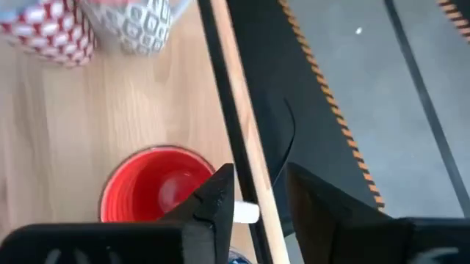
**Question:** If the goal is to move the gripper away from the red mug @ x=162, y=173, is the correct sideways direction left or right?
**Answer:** Right

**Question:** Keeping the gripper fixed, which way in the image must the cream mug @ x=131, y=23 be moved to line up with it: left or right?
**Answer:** Right

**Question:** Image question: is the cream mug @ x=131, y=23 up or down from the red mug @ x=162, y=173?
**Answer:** Up

